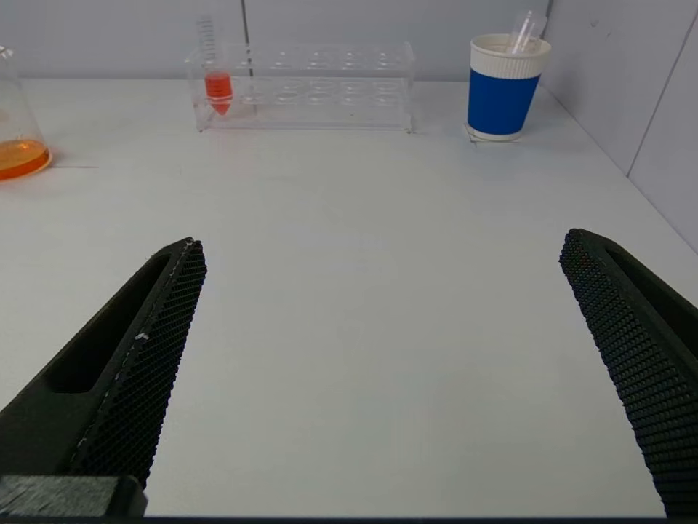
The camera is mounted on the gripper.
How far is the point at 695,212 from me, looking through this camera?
35.6 cm
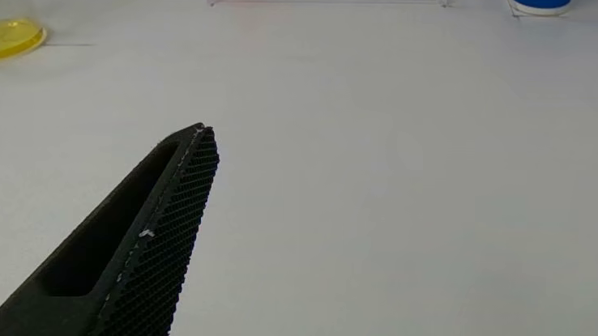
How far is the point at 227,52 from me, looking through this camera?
45.5 cm
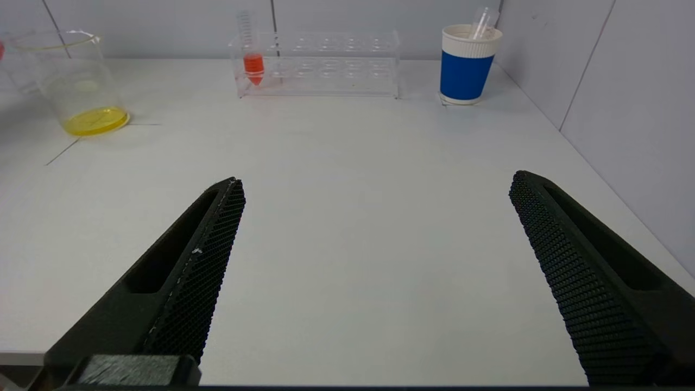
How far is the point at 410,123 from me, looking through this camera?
45.8 cm
